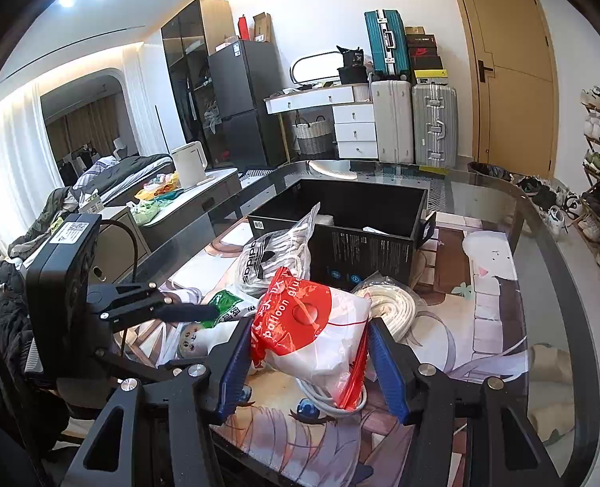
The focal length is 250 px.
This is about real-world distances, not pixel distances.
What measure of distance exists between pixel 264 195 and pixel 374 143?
160.2 centimetres

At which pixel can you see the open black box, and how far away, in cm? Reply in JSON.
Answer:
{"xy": [363, 234], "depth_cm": 20.1}

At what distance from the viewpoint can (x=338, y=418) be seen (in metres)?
0.139

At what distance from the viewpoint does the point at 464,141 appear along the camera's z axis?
1765 millimetres

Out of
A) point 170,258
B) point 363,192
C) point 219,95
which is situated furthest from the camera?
point 219,95

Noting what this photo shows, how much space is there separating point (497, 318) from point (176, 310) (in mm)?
301

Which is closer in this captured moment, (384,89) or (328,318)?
(328,318)

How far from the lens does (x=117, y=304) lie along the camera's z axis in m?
0.169

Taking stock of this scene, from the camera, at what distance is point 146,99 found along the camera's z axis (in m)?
2.637

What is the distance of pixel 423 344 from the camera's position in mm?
175

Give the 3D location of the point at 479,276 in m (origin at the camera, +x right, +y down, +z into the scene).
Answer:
(0.204, 0.033, 0.222)

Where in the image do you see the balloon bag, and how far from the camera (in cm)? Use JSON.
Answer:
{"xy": [311, 329], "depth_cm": 10.3}

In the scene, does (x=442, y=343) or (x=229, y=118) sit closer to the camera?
(x=442, y=343)

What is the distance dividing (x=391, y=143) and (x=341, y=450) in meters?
2.003

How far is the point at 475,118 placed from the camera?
1576 mm

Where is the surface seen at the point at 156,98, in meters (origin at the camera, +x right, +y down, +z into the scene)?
(-2.027, -2.078, 2.546)

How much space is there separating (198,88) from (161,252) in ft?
9.318

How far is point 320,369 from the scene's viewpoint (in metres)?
0.089

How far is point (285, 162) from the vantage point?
252.5 centimetres
